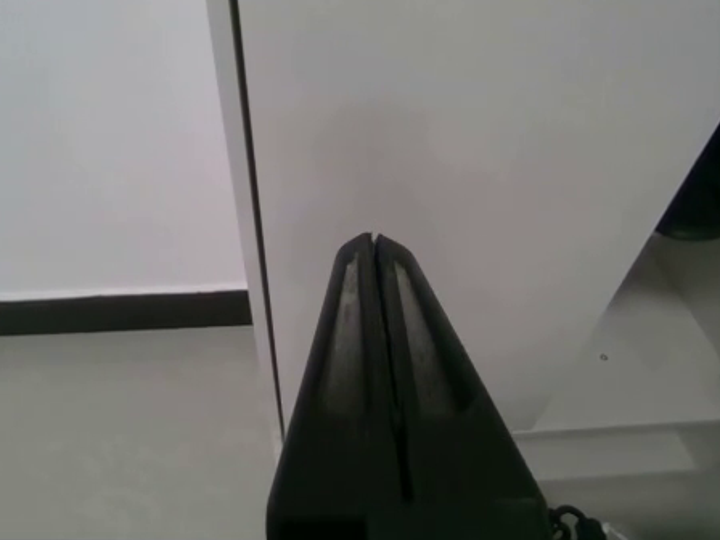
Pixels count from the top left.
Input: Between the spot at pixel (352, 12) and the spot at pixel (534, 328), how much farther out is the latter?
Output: 19.9 cm
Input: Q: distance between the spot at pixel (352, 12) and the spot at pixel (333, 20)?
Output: 0.9 cm
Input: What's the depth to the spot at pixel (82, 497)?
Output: 63.7 cm
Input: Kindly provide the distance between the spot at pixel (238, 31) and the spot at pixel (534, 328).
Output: 31.0 cm
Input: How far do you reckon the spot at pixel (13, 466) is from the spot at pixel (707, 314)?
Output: 90.8 cm
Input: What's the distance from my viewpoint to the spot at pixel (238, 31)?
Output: 21.8 cm
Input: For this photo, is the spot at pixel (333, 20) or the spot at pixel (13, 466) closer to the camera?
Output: the spot at pixel (333, 20)
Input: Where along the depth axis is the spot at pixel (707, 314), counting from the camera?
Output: 68.0 cm
